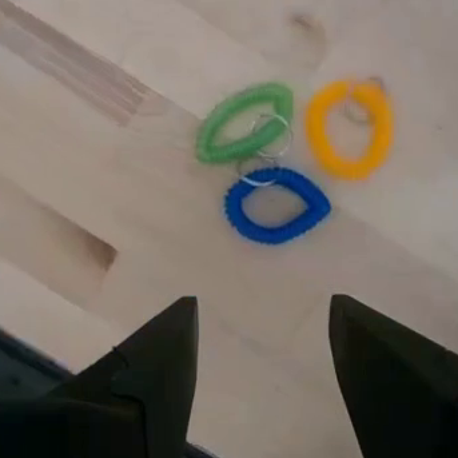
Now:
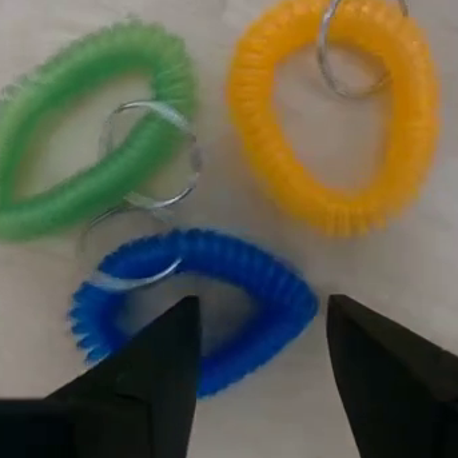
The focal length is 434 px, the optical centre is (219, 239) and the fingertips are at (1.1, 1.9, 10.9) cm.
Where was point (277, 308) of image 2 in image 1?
[315, 207]
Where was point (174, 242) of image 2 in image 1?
[275, 172]
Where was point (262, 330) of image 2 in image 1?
[306, 215]
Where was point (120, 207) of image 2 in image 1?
[255, 155]
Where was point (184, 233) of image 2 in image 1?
[281, 168]
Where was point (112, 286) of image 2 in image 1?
[250, 182]
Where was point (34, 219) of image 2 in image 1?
[217, 156]
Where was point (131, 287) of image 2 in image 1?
[256, 185]
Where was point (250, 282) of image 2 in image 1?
[304, 194]
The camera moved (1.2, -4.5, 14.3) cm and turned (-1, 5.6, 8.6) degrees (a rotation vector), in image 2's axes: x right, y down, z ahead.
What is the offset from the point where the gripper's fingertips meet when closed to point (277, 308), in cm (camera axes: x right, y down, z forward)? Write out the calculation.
Same point in image 1: (315, 207)
Lens distortion: small
Corrected for the turn = (315, 207) rotated by (1, -5.6, -8.6) degrees = (265, 189)
Shift in y = 189 - 308 = -119 px
Pixels from centre = 189 - 239 = -50 px
Depth = (focal length * move down - pixels from centre * move ahead) / shift = (434 * (-4.5) - (-50) * 14.3) / (-119) = (-1953 - (-715)) / (-119) = -1238 / (-119) = 10.4 cm
Right of the camera = (x - centre x) * depth / focal length = (277 - 219) * 10.4 / 434 = 1.4 cm
Down from the camera = (y - centre y) * depth / focal length = (308 - 239) * 10.4 / 434 = 1.7 cm
From the fingertips = (right, down, depth) - fingertips = (1.4, 1.7, 10.4) - (1.1, 1.9, 10.9) = (0.3, -0.2, -0.5) cm
Between the fingers? yes
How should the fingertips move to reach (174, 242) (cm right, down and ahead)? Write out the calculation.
Same point in image 1: (275, 172)
Lens distortion: small
Corrected for the turn = (275, 172) rotated by (1, -5.6, -8.6) degrees = (221, 160)
Shift in y = 160 - 242 = -82 px
Pixels from centre = 160 - 239 = -79 px
Depth = (focal length * move down - pixels from centre * move ahead) / shift = (434 * (-4.5) - (-79) * 14.3) / (-82) = (-1953 - (-1129.7)) / (-82) = -823.3 / (-82) = 10.0 cm
Right of the camera = (x - centre x) * depth / focal length = (174 - 219) * 10.0 / 434 = -1.0 cm
Down from the camera = (y - centre y) * depth / focal length = (242 - 239) * 10.0 / 434 = 0.1 cm
From the fingertips = (right, down, depth) - fingertips = (-1.0, 0.1, 10.0) - (1.1, 1.9, 10.9) = (-2.1, -1.8, -0.9) cm
Between the fingers? no
